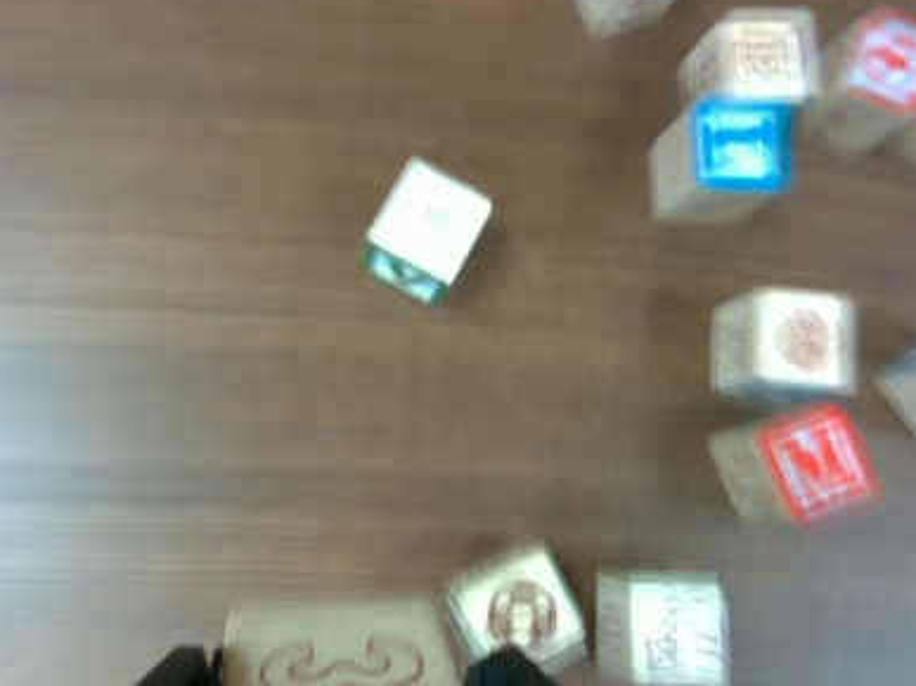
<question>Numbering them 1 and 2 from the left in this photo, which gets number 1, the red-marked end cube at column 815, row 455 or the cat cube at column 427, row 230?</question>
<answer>the cat cube</answer>
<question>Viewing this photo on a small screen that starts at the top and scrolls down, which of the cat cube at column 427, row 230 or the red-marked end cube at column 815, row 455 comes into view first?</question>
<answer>the cat cube</answer>
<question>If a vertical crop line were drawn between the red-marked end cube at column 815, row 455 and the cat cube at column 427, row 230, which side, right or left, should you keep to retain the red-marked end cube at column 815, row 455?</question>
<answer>right</answer>
